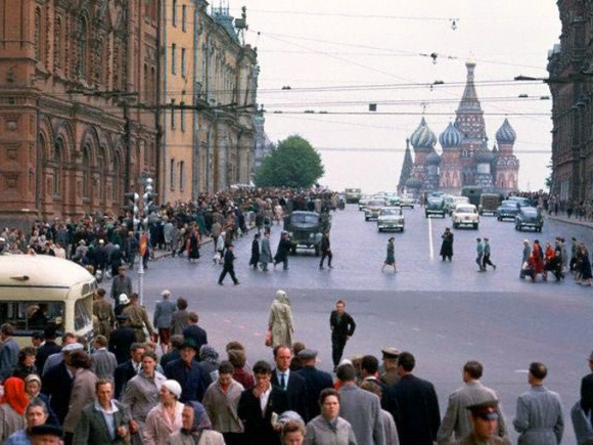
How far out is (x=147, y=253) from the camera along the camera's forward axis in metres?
52.2

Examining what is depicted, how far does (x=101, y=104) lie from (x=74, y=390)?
160 feet

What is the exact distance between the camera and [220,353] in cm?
2724

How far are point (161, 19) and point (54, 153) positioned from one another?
80.3 feet

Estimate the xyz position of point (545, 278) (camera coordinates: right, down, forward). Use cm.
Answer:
(807, 182, 5033)

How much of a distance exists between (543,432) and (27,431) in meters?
4.76

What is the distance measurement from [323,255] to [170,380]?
129 ft

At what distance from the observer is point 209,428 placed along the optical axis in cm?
1200

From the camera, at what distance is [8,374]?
17379 mm

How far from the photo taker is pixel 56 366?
1533 cm

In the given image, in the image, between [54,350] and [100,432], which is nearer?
[100,432]

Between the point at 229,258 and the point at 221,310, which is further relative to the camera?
the point at 229,258

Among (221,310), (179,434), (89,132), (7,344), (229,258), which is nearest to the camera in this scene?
(179,434)

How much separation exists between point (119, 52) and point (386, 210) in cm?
1783

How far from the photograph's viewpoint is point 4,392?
13.4m

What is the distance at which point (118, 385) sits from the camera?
1617 centimetres

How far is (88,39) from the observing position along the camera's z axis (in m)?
61.1

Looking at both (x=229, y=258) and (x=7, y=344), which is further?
(x=229, y=258)

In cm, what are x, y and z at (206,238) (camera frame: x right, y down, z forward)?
(-384, 69, 6590)

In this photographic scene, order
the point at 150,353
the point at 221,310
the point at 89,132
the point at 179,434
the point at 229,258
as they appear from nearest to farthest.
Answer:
the point at 179,434
the point at 150,353
the point at 221,310
the point at 229,258
the point at 89,132

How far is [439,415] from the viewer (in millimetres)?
13688

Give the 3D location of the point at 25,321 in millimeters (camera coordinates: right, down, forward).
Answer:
(-3865, 1412, 22148)

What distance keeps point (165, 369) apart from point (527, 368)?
11.3 meters
